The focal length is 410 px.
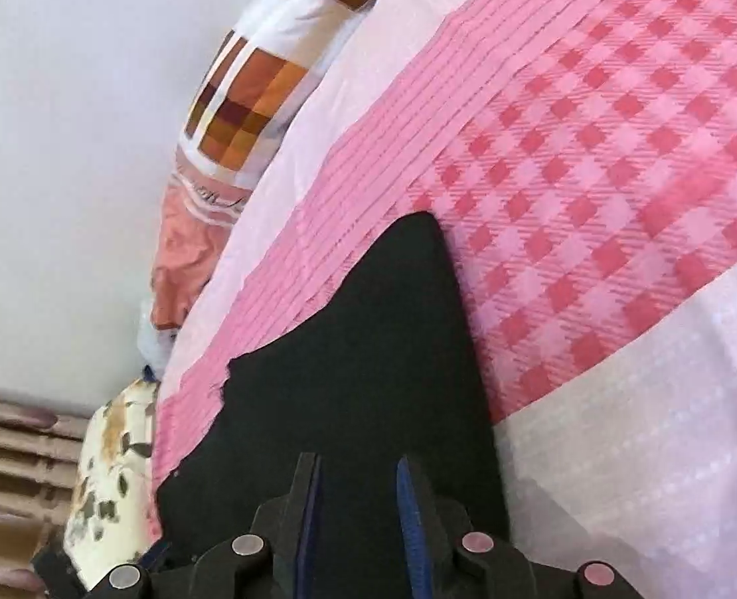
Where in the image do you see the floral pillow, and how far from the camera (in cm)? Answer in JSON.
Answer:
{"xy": [111, 474], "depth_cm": 74.6}

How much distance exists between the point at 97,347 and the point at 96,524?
476 mm

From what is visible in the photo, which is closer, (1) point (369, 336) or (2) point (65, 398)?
(1) point (369, 336)

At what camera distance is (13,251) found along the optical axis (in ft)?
2.118

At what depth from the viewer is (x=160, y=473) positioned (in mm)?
679

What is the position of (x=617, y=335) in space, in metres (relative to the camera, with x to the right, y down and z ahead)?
(0.093, 0.010, 0.133)

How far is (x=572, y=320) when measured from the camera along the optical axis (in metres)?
0.151

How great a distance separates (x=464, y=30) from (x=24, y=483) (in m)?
1.488

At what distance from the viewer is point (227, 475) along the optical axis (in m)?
0.339

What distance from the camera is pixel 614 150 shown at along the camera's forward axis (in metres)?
0.148

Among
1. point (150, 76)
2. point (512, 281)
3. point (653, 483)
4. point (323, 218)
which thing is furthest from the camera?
point (150, 76)

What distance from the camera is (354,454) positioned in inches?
8.51

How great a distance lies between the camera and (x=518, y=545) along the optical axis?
13.7 centimetres

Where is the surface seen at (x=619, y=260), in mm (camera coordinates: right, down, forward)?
(98, -19, 139)

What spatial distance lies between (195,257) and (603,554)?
663 mm

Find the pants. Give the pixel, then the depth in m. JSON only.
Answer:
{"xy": [390, 374], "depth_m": 0.214}

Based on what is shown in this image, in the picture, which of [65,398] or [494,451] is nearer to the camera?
[494,451]

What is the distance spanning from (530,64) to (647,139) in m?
0.099

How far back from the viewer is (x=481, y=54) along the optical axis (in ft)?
0.782
